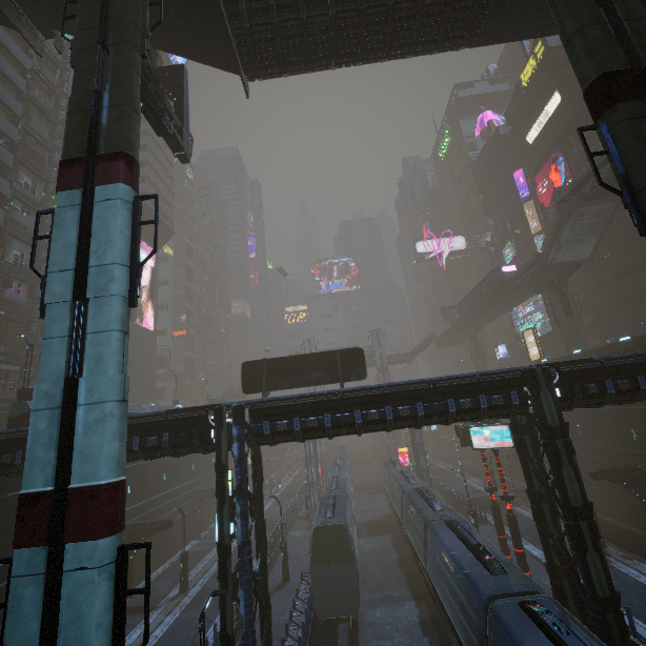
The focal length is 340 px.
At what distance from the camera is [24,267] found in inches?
1356

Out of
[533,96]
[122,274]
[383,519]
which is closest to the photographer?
[122,274]

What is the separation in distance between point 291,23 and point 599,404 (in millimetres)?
21692

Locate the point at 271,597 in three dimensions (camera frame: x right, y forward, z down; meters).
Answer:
(-3.39, 22.63, 18.26)

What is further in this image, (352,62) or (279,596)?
(279,596)

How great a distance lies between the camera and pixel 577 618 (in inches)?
564

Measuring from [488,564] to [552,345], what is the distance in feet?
155

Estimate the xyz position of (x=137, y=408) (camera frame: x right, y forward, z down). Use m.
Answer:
(-16.89, 30.78, 7.79)

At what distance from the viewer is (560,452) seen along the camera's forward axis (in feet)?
44.8

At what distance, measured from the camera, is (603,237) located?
32822 mm

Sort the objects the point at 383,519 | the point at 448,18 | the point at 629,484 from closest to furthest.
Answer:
the point at 448,18, the point at 629,484, the point at 383,519

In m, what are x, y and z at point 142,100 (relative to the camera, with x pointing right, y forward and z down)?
(-7.28, 13.53, -8.99)

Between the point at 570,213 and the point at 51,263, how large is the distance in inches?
1492

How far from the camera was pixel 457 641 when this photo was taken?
1440 cm

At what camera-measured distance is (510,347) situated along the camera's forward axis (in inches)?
2824

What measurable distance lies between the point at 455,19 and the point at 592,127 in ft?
35.7

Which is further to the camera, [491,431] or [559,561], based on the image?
[491,431]

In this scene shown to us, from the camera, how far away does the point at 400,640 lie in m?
18.6

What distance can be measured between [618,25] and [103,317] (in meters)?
16.7

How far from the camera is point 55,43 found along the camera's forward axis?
20.6 meters

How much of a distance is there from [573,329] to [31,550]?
44.3 metres

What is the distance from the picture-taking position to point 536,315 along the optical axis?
53.0 meters

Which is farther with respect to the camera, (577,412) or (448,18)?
(577,412)
